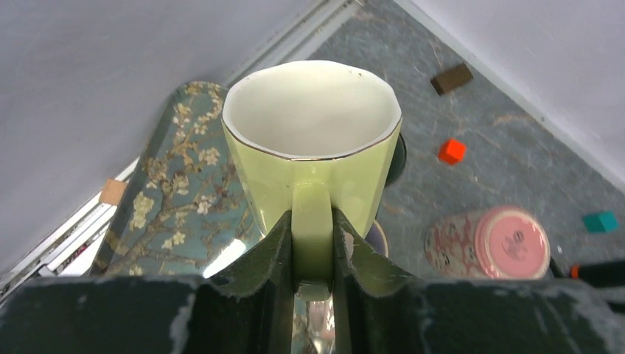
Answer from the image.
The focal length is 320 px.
Question: What is the distance between the camera and the point at (189,266)? Use inches.
Answer: Approximately 14.9 inches

Question: What's the distance from my viewpoint to the point at (527,49)? Use inches.
Answer: Approximately 18.0 inches

Question: Estimate how far from the lens the point at (171,262) is. Use inches.
Answer: Approximately 14.9 inches

Question: I want to know how far the point at (492,269) is from the camera. Use inches.
Answer: Approximately 12.5 inches

Question: What distance separates the point at (581,53) from the camera? Use inches.
Answer: Approximately 16.4 inches

Question: Find the depth of the point at (151,178). Use inches.
Answer: Approximately 15.7 inches

Question: Along the viewing direction, how far away is the point at (232,30)? Use inches.
Answer: Approximately 16.5 inches

